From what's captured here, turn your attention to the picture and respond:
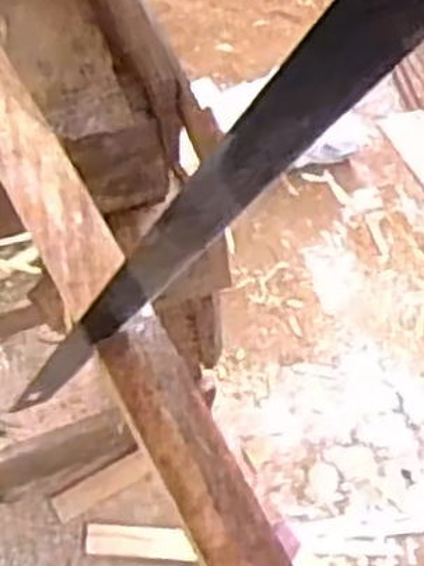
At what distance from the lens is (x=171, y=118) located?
0.651m

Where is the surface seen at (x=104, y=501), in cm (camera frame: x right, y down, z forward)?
(-12.8, 25.8, 112.2)

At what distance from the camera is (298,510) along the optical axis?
1148mm

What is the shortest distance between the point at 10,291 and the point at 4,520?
0.313m

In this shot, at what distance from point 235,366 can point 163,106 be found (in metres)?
0.627

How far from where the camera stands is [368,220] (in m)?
1.350

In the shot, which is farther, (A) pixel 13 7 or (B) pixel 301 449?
(B) pixel 301 449

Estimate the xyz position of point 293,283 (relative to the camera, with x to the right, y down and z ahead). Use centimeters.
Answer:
(11.3, -0.1, 129.7)

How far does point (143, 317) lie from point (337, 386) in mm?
764

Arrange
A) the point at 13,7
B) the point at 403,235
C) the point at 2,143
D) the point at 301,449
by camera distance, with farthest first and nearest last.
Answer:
the point at 403,235 → the point at 301,449 → the point at 13,7 → the point at 2,143

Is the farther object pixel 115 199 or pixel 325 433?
pixel 325 433

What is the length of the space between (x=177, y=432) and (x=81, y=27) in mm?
315

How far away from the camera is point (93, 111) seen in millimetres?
601

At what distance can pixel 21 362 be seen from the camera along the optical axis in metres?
1.233

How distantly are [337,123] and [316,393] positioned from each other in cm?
41.7

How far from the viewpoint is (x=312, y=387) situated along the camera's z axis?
48.06 inches

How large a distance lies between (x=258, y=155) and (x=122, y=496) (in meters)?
0.511

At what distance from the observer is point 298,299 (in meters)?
1.286

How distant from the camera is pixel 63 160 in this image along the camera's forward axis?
1.777 ft

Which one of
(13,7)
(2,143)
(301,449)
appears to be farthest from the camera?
(301,449)

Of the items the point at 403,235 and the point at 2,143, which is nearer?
the point at 2,143

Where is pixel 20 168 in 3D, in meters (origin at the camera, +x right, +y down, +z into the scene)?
(-0.114, -0.068, 0.547)

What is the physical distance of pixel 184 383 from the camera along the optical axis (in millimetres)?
489
